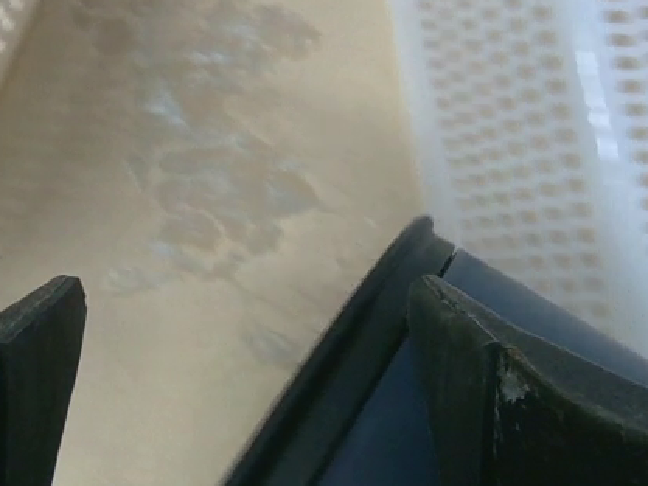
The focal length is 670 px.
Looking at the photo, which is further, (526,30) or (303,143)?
(303,143)

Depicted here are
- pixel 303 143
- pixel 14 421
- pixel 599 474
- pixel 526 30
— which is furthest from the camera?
pixel 303 143

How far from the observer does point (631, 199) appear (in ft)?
0.915

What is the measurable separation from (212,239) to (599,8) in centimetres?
19.9

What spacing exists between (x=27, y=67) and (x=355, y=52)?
169mm

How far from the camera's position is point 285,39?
34.8cm

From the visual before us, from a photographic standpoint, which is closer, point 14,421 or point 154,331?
point 14,421

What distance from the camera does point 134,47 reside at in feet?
1.081

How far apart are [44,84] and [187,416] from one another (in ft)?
0.591

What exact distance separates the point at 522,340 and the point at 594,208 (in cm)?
21.0

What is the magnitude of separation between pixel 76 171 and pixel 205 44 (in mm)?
93

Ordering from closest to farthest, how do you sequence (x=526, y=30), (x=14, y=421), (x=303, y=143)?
(x=14, y=421)
(x=526, y=30)
(x=303, y=143)

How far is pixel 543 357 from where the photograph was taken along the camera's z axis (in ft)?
0.330

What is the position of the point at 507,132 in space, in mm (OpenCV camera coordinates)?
(87, -53, 331)

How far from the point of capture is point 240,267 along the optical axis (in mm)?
340

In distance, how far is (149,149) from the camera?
13.00 inches

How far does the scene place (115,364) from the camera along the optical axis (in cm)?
32.4

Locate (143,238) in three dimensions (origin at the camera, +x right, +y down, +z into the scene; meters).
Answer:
(-0.090, -0.002, 0.328)

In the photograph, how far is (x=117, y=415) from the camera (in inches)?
12.73

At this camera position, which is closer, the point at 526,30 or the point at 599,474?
the point at 599,474

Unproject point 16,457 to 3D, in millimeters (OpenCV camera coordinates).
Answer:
(-49, 34, 103)

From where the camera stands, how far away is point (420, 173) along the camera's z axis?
0.364 m

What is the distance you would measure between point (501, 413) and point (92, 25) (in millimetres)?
298
